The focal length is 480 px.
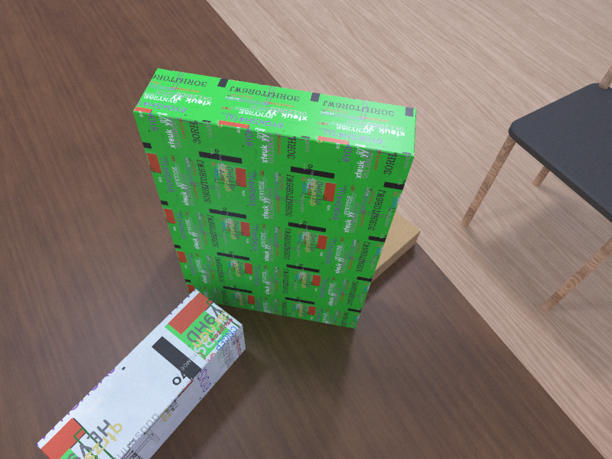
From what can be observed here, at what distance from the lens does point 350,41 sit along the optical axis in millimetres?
2308

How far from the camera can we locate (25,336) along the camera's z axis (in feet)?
1.801

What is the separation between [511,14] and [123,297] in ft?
8.675

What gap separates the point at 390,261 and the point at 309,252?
0.192 meters

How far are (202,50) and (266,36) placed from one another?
5.059 feet

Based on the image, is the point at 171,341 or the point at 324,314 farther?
the point at 324,314

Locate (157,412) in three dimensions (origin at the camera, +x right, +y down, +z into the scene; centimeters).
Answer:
(-13.7, 17.0, 44.2)

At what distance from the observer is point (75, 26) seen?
2.942ft

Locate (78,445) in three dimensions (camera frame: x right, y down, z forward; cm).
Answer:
(-20.1, 19.1, 42.3)

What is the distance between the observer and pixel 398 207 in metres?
1.732

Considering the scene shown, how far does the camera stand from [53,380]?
20.56 inches

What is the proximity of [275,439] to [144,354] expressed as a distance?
0.162 meters

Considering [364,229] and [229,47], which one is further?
[229,47]

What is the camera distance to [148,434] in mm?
444

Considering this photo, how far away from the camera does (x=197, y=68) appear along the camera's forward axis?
2.773ft

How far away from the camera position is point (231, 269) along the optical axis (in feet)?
1.672
